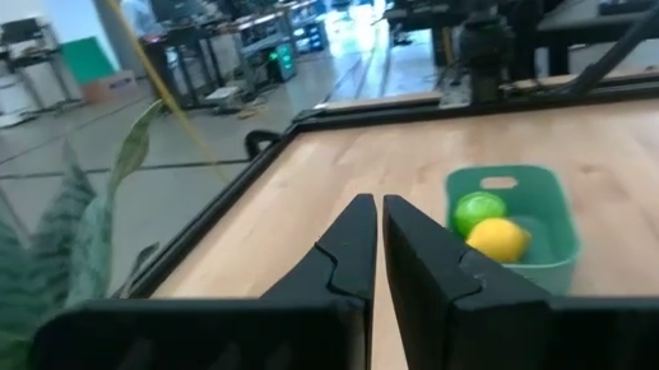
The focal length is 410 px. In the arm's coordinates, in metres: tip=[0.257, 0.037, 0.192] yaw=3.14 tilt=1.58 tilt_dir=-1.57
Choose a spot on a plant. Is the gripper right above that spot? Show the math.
Plant: at (13, 281)
Where the gripper would land: below the picture
Error right in the picture ≈ -0.167 m
Error up in the picture ≈ 0.054 m
Picture right, in the arm's axes = (cos(yaw), sin(yaw)) = (cos(3.14), sin(3.14)) = (-1.000, 0.002)
Picture up, in the arm's axes = (-sin(yaw), cos(yaw)) = (-0.002, -1.000)
Move = error right * picture right + error up * picture up = -0.167 * (-1.000, 0.002) + 0.054 * (-0.002, -1.000) = (0.167, -0.054) m
Goal = tip + move = (0.257, 0.037) + (0.167, -0.054) = (0.424, -0.017) m
Distance to move = sqrt(0.167^2 + (-0.054)^2) = 0.176 m
Lined up (within 0.02 m)? 0.176 >= 0.02, so no
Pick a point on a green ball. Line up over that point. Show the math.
Green ball: at (481, 206)
Where the gripper would land: below the picture
Error right in the picture ≈ 0.090 m
Error up in the picture ≈ 0.250 m
Picture right, in the arm's axes = (cos(yaw), sin(yaw)) = (cos(3.14), sin(3.14)) = (-1.000, 0.002)
Picture up, in the arm's axes = (-sin(yaw), cos(yaw)) = (-0.002, -1.000)
Move = error right * picture right + error up * picture up = 0.090 * (-1.000, 0.002) + 0.250 * (-0.002, -1.000) = (-0.090, -0.250) m
Goal = tip + move = (0.257, 0.037) + (-0.090, -0.250) = (0.167, -0.213) m
Distance to move = sqrt((-0.090)^2 + (-0.250)^2) = 0.266 m
Lined up before the move (within 0.02 m)? 0.266 >= 0.02, so no
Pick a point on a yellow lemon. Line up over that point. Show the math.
Yellow lemon: at (497, 237)
Where the gripper would land: below the picture
Error right in the picture ≈ 0.090 m
Error up in the picture ≈ 0.204 m
Picture right, in the arm's axes = (cos(yaw), sin(yaw)) = (cos(3.14), sin(3.14)) = (-1.000, 0.002)
Picture up, in the arm's axes = (-sin(yaw), cos(yaw)) = (-0.002, -1.000)
Move = error right * picture right + error up * picture up = 0.090 * (-1.000, 0.002) + 0.204 * (-0.002, -1.000) = (-0.090, -0.204) m
Goal = tip + move = (0.257, 0.037) + (-0.090, -0.204) = (0.167, -0.167) m
Distance to move = sqrt((-0.090)^2 + (-0.204)^2) = 0.223 m
Lined up before the move (within 0.02 m)? 0.223 >= 0.02, so no
